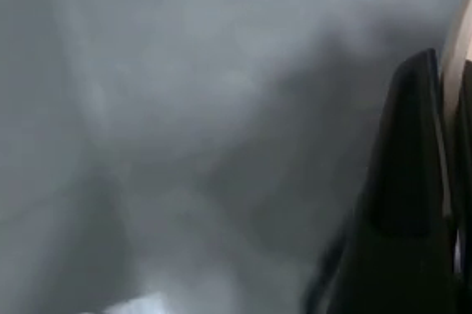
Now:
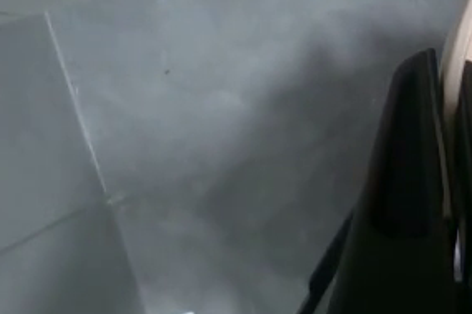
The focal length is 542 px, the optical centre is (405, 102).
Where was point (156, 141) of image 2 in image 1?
[162, 117]
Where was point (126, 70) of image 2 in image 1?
[137, 44]
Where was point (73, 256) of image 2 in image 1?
[76, 229]
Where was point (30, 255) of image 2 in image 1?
[37, 225]
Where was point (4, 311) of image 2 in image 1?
[12, 280]
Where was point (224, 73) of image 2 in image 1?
[235, 54]
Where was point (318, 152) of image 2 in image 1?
[324, 138]
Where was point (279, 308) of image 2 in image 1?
[274, 289]
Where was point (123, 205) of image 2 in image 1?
[125, 180]
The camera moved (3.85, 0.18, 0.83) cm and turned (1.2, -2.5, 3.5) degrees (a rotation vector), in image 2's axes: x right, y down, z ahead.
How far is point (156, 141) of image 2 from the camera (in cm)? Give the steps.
Match in image 1: (162, 117)
Lens distortion: small
With the camera's turn undone = (162, 117) rotated by (-1.2, 2.5, -3.5) degrees = (191, 142)
Shift in x = 191 − 156 = 35 px
Pixels from centre = 191 − 405 = -214 px
Depth = (focal length × move right − pixels from centre × move ahead) ÷ shift = (542 × 3.85 − (-214) × 0.83) ÷ 35 = (2086.7 − (-177.62)) ÷ 35 = 2264.32 ÷ 35 = 64.7 cm
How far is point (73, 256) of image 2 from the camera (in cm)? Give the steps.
Match in image 1: (76, 229)
Lens distortion: small
With the camera's turn undone = (76, 229) rotated by (-1.2, 2.5, -3.5) degrees = (114, 257)
Shift in x = 114 − 73 = 41 px
Pixels from centre = 114 − 405 = -291 px
Depth = (focal length × move right − pixels from centre × move ahead) ÷ shift = (542 × 3.85 − (-291) × 0.83) ÷ 41 = (2086.7 − (-241.53)) ÷ 41 = 2328.23 ÷ 41 = 56.8 cm
